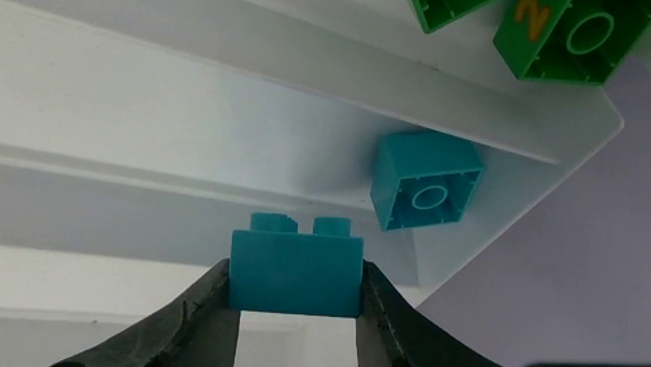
<question>To find the teal-blue lego near (285, 270) in the image after spotting the lime green lego near (569, 30), should I look right or left?</question>
<answer>left</answer>
<question>In a Ken Burns effect going from the teal-blue lego near (285, 270) to the lime green lego near (569, 30), does the view drift right or left?</question>
<answer>right</answer>
